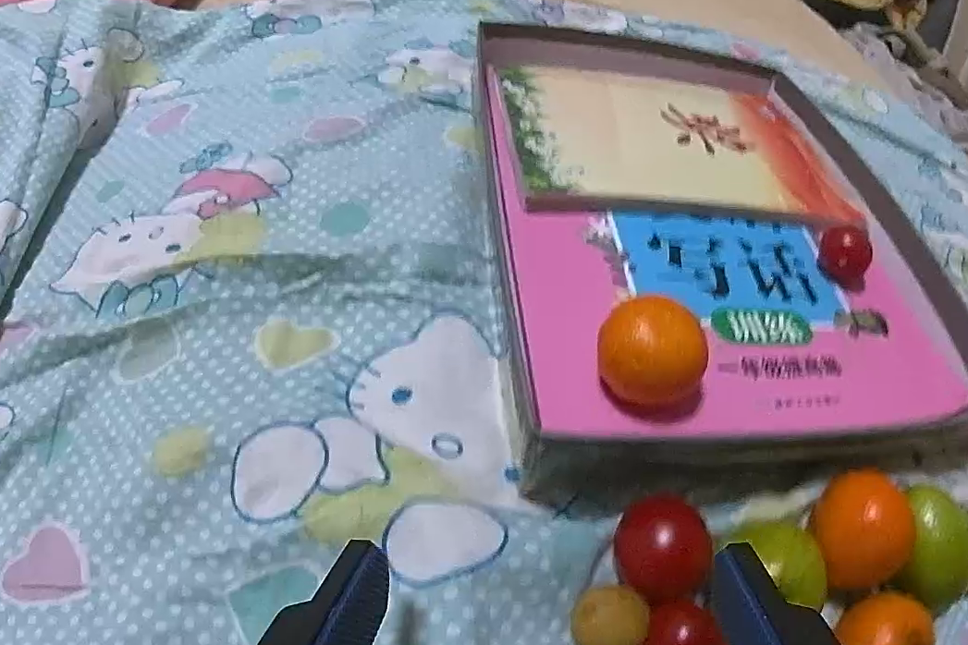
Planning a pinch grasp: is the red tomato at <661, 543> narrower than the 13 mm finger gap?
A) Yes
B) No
B
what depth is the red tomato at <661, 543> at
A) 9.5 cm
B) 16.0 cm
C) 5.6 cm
B
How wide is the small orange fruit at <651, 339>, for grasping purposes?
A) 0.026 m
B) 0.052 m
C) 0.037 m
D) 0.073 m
C
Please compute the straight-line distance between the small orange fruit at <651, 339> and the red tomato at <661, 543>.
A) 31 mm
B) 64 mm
B
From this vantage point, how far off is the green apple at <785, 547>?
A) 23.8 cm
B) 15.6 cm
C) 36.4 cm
B
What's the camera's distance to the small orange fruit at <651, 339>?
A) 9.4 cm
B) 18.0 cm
B
